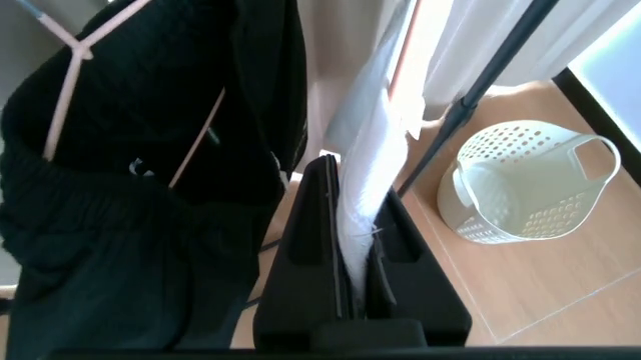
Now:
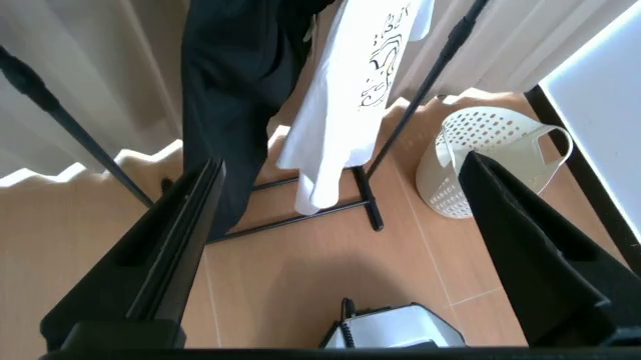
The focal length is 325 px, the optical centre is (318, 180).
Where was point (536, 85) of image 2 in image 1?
[564, 68]
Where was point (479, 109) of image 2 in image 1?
[499, 126]
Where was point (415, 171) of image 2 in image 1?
[435, 195]
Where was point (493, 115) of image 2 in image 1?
[516, 128]
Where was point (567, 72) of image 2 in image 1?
[602, 51]
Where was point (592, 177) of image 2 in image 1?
out of view
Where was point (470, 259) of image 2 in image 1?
[512, 286]
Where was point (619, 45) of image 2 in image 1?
out of view
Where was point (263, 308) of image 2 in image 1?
out of view
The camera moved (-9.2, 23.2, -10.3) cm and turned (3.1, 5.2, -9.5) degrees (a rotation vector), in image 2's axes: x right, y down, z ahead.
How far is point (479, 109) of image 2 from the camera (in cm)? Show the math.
Match in image 1: (499, 126)
Lens distortion: small
With the camera's turn undone = (499, 126) rotated by (-3.1, -5.2, 9.5) degrees = (466, 173)
Disparity in y = 173 - 109 = 64 px
Pixels from centre = 173 - 180 = -7 px
Depth = (focal length * move down - pixels from centre * move ahead) / disparity = (325 * 23.2 - (-7) * (-10.3)) / 64 = (7540 - 72.1) / 64 = 7467.9 / 64 = 116.7 cm
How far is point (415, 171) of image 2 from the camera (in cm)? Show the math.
Match in image 1: (435, 195)
Lens distortion: small
With the camera's turn undone = (435, 195) rotated by (-3.1, -5.2, 9.5) degrees = (398, 228)
Disparity in y = 228 - 171 = 57 px
Pixels from centre = 228 - 180 = 48 px
Depth = (focal length * move down - pixels from centre * move ahead) / disparity = (325 * 23.2 - 48 * (-10.3)) / 57 = (7540 - (-494.4)) / 57 = 8034.4 / 57 = 141.0 cm
